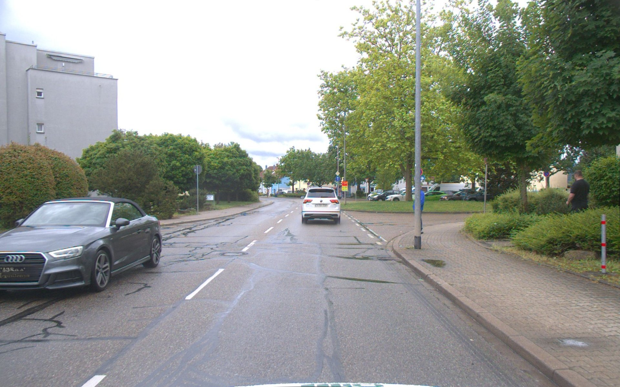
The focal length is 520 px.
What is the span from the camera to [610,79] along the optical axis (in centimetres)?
955

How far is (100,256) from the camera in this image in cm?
815

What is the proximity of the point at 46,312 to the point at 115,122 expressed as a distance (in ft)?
139

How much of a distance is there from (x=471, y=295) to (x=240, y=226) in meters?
16.1

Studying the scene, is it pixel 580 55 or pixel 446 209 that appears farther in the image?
pixel 446 209

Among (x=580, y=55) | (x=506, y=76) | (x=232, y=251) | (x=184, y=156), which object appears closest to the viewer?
(x=580, y=55)

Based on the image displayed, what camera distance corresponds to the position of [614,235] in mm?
9783

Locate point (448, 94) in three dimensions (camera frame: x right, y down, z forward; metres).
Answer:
(4.55, -3.11, 17.82)

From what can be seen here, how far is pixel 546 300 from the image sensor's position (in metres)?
6.89

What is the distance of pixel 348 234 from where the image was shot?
18120 mm

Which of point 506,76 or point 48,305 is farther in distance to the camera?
point 506,76

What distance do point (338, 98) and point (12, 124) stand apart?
28.0 metres

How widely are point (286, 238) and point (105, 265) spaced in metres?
8.79

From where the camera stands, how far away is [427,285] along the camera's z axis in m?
8.59

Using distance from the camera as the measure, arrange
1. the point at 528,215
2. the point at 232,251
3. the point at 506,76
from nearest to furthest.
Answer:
the point at 232,251, the point at 528,215, the point at 506,76

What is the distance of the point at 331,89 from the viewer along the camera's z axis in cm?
4837

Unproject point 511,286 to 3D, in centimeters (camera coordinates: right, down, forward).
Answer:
(296, 138, 787)

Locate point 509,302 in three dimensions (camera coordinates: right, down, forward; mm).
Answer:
(2520, 1387, 6744)

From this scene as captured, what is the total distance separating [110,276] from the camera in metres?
8.26

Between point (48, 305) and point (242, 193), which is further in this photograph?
point (242, 193)

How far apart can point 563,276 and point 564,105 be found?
347cm

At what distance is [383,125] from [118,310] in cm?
3888

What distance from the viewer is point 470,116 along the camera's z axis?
17.5 meters
